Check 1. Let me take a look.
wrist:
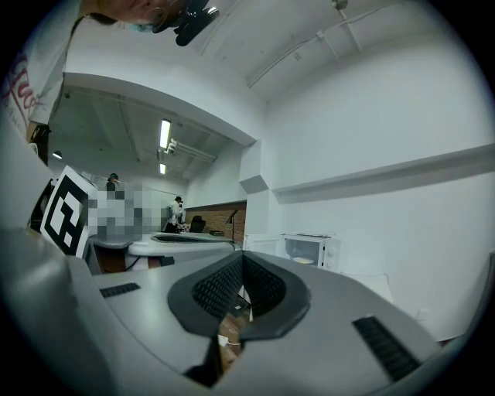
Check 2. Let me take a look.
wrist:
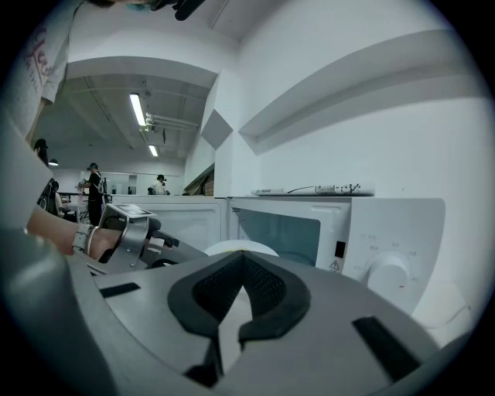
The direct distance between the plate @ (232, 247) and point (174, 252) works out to 0.14 m.
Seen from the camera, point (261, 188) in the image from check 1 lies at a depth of 1.42 m.
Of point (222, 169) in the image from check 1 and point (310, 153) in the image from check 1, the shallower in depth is point (310, 153) in the image from check 1.
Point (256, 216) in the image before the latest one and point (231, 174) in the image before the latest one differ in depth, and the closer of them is point (256, 216) in the image before the latest one.
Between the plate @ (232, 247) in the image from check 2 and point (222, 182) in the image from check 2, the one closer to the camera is the plate @ (232, 247) in the image from check 2.
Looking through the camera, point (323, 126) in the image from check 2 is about 0.43 m away.
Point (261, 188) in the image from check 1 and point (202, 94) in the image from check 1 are 1.30 m apart.
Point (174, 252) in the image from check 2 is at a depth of 0.15 m.
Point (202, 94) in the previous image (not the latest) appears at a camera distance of 1.02 m.
